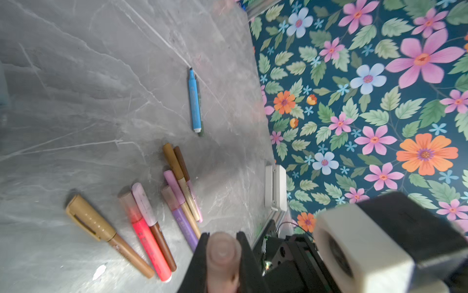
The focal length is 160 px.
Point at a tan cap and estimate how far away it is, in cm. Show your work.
Position in the image: (82, 213)
Opposite edges: (70, 201), (109, 240)
Apparent span = √((109 - 70)² + (240 - 201)²) = 55 px
Physical span ≈ 5.7 cm
Distance = focal length · physical span / apparent span = 160 · 5.7 / 55 = 16.6 cm
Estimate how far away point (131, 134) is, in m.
0.228
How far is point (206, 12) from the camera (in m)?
0.419
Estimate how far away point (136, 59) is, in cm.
24.8
